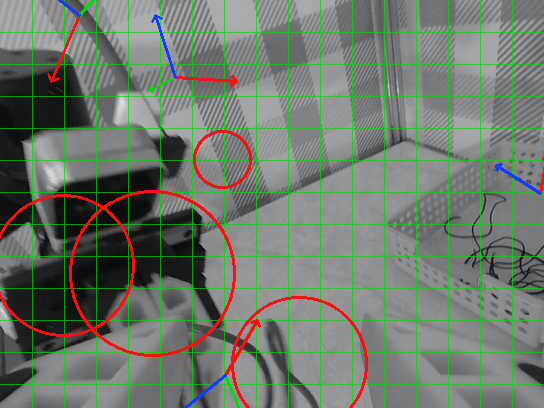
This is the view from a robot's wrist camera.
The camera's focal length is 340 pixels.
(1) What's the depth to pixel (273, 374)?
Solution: 0.413 meters
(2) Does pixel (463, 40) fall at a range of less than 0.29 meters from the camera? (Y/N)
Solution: N
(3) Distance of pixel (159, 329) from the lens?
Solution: 0.080 meters
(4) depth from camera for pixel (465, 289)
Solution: 0.391 meters
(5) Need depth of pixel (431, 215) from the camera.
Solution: 0.514 meters
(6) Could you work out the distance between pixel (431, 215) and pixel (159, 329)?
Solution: 0.516 meters
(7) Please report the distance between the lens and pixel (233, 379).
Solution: 0.422 meters
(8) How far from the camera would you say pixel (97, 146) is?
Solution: 0.120 meters
